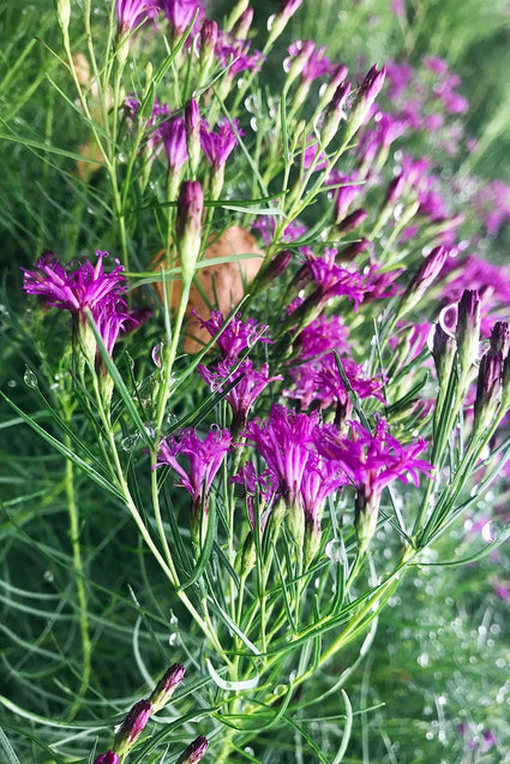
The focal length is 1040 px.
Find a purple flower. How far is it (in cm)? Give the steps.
Pixel: (84, 293)
Endpoints: (23, 268), (139, 322)
Span in pixels = sqrt((139 - 23)^2 + (322 - 268)^2) = 128 px
Physical span ≈ 2.0 cm
Depth = focal length * physical span / span in pixels = 1040 * 2.0 / 128 = 16.2 cm
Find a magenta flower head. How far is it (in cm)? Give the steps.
Pixel: (197, 469)
Endpoints: (195, 430), (198, 545)
Span in pixels = sqrt((198 - 195)^2 + (545 - 430)^2) = 115 px
Physical span ≈ 1.8 cm
Depth = focal length * physical span / span in pixels = 1040 * 1.8 / 115 = 16.3 cm
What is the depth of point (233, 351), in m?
0.169
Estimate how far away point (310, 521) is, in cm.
16.0
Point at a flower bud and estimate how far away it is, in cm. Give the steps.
Pixel: (189, 226)
Endpoints: (186, 282), (191, 180)
Span in pixels = sqrt((191 - 186)^2 + (282 - 180)^2) = 102 px
Physical span ≈ 1.5 cm
Depth = focal length * physical span / span in pixels = 1040 * 1.5 / 102 = 15.3 cm
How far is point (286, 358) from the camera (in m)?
0.189
